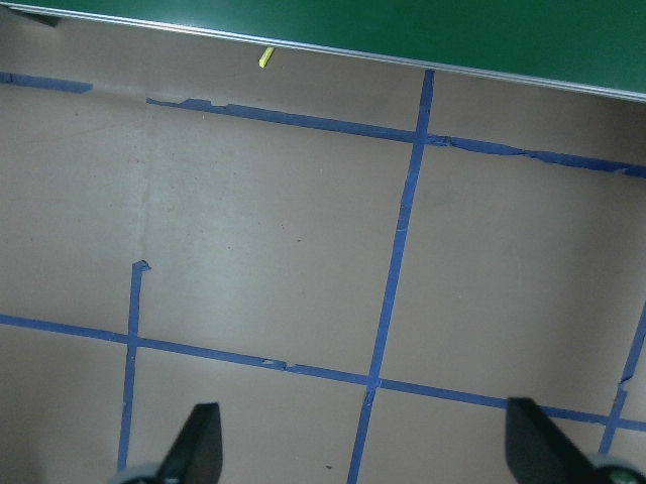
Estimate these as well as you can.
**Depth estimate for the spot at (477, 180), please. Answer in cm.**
Roughly 42.7 centimeters.

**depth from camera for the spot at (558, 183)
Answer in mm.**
The camera is 424 millimeters from the spot at (558, 183).

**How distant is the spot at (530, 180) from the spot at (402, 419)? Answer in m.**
I'd say 0.268 meters.

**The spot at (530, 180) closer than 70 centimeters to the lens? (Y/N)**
Y

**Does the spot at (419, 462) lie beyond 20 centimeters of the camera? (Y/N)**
Y

